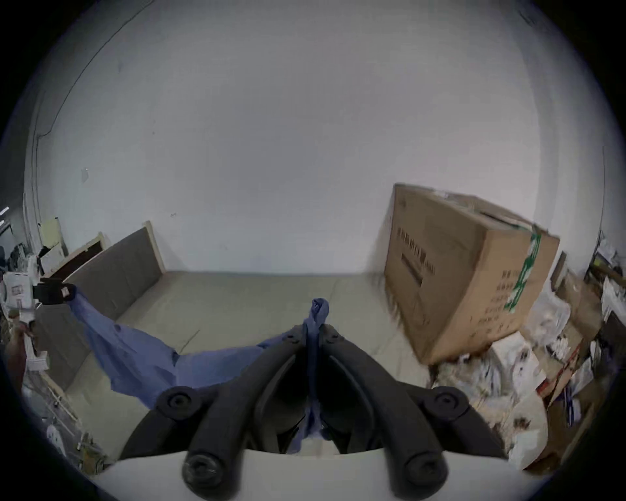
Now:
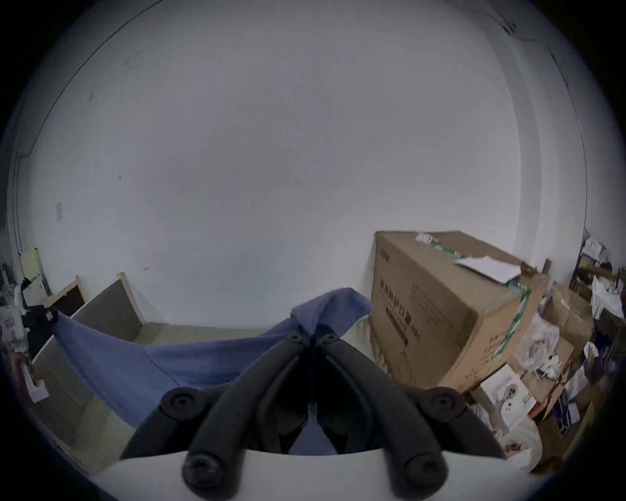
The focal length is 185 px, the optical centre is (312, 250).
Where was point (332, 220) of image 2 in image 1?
[354, 167]
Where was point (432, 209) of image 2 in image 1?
[448, 169]
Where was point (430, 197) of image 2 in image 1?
[447, 158]
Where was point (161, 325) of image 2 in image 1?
[181, 273]
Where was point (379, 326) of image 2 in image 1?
[394, 276]
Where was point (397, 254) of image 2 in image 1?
[413, 198]
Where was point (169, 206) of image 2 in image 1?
[202, 154]
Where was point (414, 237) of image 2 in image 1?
[431, 191]
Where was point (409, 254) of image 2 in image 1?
[423, 196]
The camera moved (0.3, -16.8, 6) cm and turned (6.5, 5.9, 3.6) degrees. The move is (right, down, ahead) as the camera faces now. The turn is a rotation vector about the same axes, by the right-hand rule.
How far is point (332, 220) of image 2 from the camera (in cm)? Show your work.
Same point in image 1: (354, 167)
Lens distortion: too large to triangulate
Depth by eye ≈ 77.9 cm
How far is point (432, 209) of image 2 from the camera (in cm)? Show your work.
Same point in image 1: (448, 169)
Lens distortion: too large to triangulate
Depth by eye ≈ 78.0 cm
